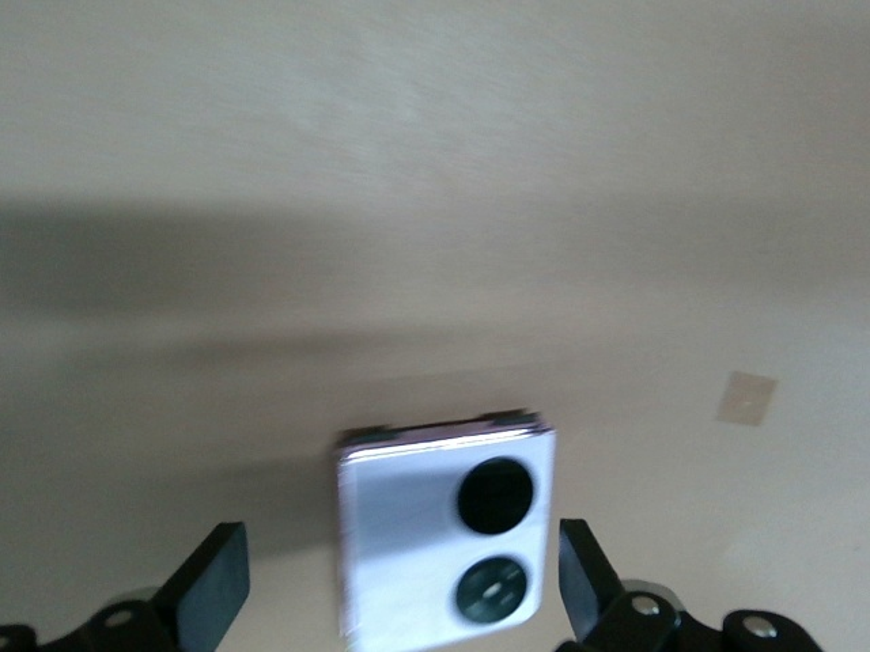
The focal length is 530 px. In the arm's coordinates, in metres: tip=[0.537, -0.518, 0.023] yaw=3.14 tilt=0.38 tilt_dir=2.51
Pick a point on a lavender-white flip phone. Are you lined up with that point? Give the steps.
Lavender-white flip phone: pixel (449, 537)
Going straight down, the gripper lands at: (394, 501)
Gap right in the image ≈ 0.019 m
Gap up in the image ≈ -0.019 m
Image right, in the arm's axes = (cos(yaw), sin(yaw)) = (cos(3.14), sin(3.14)) = (-1.000, 0.002)
Image up, in the arm's axes = (-sin(yaw), cos(yaw)) = (-0.002, -1.000)
Move = gap right × image right + gap up × image up = 0.019 × (-1.000, 0.002) + (-0.019) × (-0.002, -1.000) = (-0.019, 0.019) m
Target = tip + move = (0.537, -0.518) + (-0.019, 0.019) = (0.518, -0.499) m
Distance to move = √((-0.019)² + 0.019²) = 0.027 m
Lined up (within 0.02 m)? 0.027 ≥ 0.02, so no
